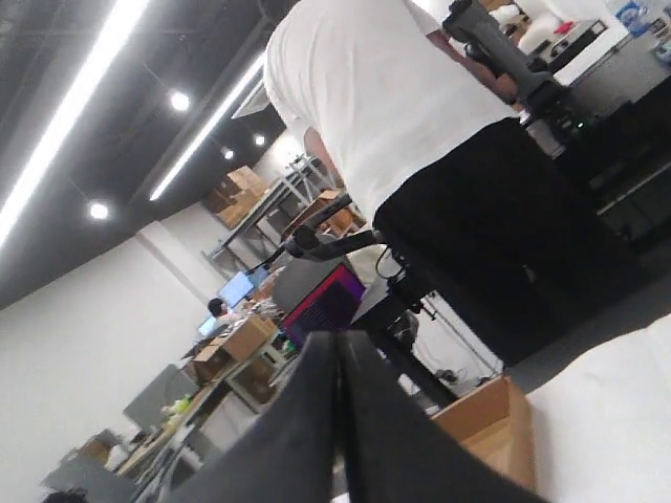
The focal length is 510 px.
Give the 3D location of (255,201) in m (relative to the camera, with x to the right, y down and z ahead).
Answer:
(-0.995, -0.338, 6.420)

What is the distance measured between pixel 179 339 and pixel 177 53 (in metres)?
2.885

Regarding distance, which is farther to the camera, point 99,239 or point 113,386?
point 99,239

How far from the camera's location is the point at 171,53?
429.5cm

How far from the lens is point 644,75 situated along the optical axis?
3.888ft

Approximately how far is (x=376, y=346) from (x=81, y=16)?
2689 mm

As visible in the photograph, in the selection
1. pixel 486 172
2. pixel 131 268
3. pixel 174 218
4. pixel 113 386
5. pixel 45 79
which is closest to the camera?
pixel 486 172

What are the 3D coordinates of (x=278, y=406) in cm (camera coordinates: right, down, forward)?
(-0.9, 2.9, 8.5)

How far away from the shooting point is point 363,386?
0.091 meters

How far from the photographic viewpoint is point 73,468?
2.506 meters

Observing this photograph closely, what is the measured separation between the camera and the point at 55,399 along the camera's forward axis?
15.077ft

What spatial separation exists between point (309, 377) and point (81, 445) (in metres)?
5.213

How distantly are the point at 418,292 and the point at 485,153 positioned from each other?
2.408 ft

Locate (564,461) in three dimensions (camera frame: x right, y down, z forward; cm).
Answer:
(19.6, 19.9, 44.6)

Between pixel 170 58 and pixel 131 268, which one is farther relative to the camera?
pixel 131 268

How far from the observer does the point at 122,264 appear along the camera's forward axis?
569.0 cm

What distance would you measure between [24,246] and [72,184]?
0.713 m

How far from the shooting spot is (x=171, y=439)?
3.302 m

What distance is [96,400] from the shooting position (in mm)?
4754

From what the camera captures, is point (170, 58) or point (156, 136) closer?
point (170, 58)

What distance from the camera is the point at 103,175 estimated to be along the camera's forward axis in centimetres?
504.2

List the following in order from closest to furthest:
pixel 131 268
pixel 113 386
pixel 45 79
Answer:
pixel 45 79 < pixel 113 386 < pixel 131 268

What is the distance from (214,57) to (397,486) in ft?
17.092
